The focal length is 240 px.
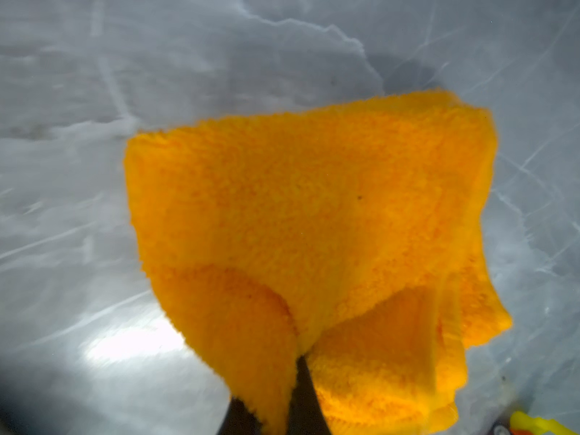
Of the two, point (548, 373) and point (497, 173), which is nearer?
point (497, 173)

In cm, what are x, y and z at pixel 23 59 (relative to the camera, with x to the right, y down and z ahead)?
(-9.9, -5.4, 8.3)

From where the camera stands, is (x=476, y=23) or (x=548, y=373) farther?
(x=548, y=373)

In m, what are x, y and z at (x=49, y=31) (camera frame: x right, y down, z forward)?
(-0.088, -0.064, 0.083)

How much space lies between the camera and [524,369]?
0.523ft

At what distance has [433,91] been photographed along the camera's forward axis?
0.112 meters

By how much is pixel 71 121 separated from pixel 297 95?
90 mm

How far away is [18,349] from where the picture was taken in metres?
0.105

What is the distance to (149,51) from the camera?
9.0cm

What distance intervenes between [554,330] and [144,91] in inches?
9.84

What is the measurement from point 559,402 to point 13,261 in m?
0.315

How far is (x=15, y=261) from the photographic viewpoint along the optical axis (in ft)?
0.317

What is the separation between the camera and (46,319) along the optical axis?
0.104 meters

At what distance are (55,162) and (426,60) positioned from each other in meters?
0.161

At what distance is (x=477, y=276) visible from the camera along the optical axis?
128 millimetres

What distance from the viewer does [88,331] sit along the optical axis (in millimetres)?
108

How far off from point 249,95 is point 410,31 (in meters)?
0.073

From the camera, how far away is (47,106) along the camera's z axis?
8.7cm

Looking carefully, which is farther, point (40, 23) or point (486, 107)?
point (486, 107)

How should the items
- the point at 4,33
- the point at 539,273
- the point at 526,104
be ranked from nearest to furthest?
1. the point at 4,33
2. the point at 526,104
3. the point at 539,273

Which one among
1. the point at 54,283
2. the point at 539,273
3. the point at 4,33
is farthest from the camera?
the point at 539,273

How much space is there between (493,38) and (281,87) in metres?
0.098

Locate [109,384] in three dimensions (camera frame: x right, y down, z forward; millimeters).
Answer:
(-88, 76, 116)
